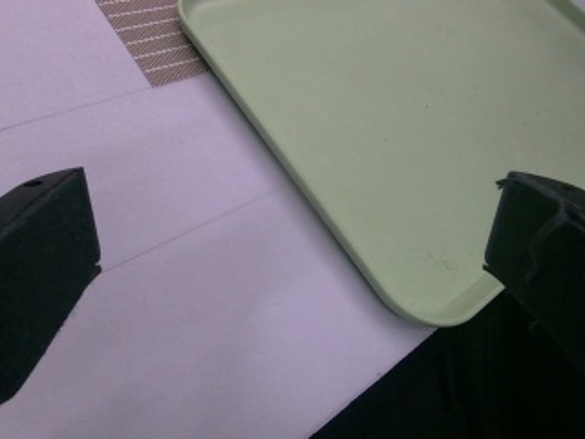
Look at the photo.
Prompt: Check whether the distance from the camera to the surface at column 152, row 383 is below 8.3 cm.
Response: no

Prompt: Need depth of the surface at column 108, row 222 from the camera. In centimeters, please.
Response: 18.3 cm

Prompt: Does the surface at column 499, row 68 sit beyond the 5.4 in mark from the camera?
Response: yes

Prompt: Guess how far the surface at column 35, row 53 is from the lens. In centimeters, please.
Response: 21.4 cm

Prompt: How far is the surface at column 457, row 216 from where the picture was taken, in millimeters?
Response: 247 mm

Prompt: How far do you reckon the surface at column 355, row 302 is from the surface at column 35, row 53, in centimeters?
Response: 22.4 cm

